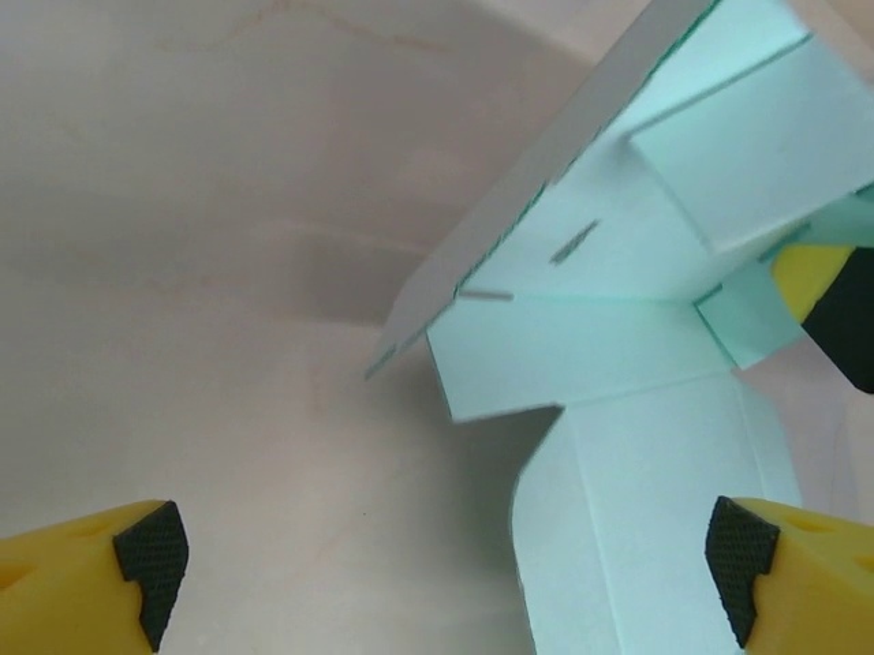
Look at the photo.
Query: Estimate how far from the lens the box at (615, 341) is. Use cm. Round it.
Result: 20 cm
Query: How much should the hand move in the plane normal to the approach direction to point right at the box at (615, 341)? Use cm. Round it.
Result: 6 cm right, 2 cm down
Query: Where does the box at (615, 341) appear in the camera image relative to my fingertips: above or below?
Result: above
